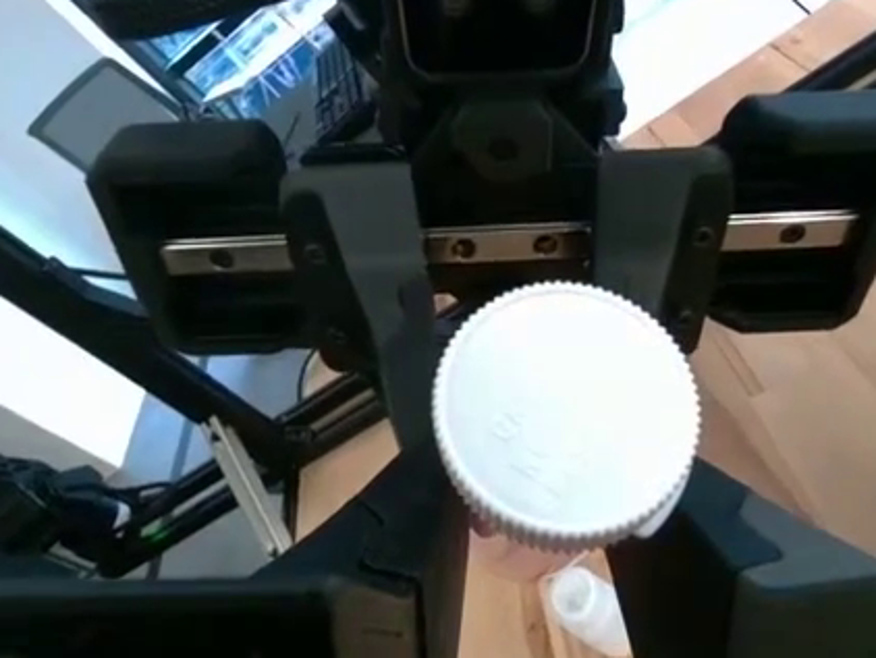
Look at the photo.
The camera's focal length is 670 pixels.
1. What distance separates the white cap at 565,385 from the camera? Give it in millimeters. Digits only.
70
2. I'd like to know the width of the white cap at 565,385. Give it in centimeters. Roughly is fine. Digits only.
3
